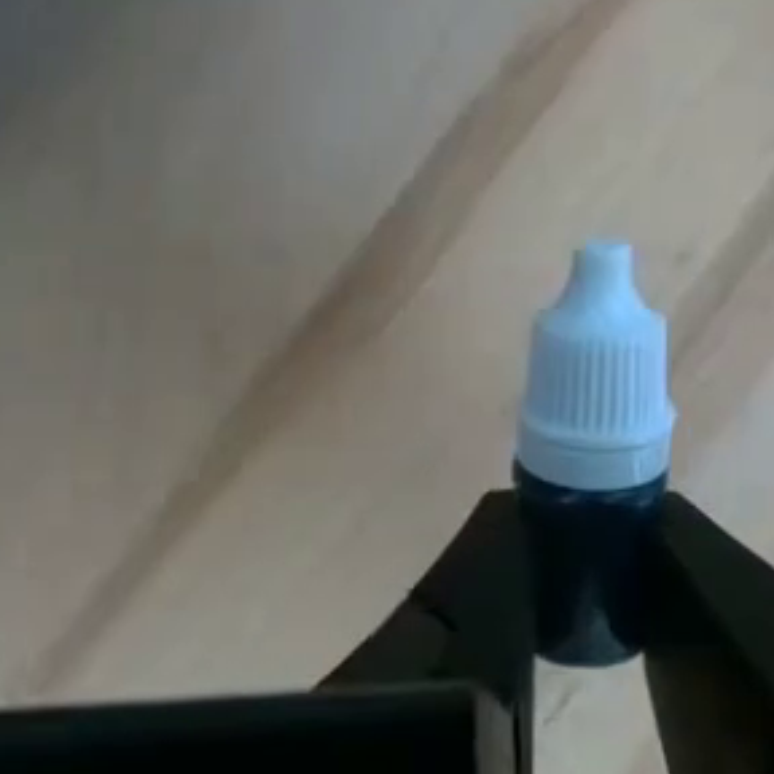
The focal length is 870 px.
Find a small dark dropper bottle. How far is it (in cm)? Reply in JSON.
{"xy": [597, 407], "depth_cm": 9.1}
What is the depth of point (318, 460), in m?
0.127
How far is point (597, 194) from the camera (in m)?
0.136
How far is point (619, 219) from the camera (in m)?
0.138
